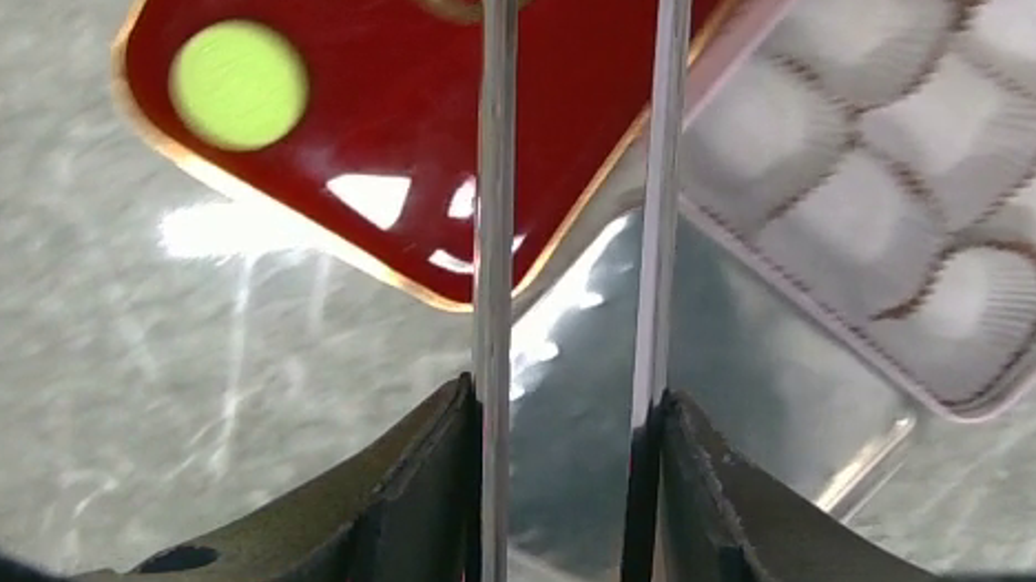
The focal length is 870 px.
Operator: From which side should air be blown at the round green sandwich cookie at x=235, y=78 to move it away from the photo's middle, right or left?
Robot: Right
Operator: If a hook dragged the round green sandwich cookie horizontally until it lined up with the picture's centre, would it move right or left?
Robot: Right
